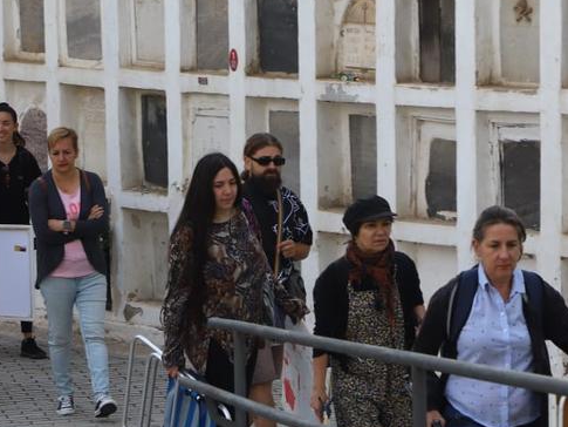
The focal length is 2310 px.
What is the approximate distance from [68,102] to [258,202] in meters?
5.11

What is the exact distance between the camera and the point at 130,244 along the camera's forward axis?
14.8 meters

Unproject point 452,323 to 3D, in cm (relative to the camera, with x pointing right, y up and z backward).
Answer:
(54, -35, -740)

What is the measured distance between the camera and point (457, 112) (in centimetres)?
1184

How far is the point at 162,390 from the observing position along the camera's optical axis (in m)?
13.1

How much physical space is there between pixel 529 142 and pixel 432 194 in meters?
0.85

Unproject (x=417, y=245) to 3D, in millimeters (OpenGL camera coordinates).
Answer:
(704, -171, -12215)

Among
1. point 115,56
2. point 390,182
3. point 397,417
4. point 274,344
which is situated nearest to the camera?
point 397,417

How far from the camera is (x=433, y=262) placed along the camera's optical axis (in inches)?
480

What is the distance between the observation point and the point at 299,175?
13.1m

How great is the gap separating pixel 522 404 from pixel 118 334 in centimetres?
778

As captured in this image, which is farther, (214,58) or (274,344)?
(214,58)

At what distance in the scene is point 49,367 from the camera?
14129 millimetres

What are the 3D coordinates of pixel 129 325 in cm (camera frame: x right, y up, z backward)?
(-99, -72, -1481)

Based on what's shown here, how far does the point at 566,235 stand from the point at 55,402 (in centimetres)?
329

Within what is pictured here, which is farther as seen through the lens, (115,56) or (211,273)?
(115,56)

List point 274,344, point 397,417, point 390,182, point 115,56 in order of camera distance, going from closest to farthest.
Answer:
1. point 397,417
2. point 274,344
3. point 390,182
4. point 115,56

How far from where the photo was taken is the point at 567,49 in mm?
11201

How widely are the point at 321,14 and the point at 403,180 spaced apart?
116 cm

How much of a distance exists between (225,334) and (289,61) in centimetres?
402

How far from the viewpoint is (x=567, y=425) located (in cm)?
620

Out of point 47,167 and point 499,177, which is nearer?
point 499,177

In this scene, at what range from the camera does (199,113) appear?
45.9 feet
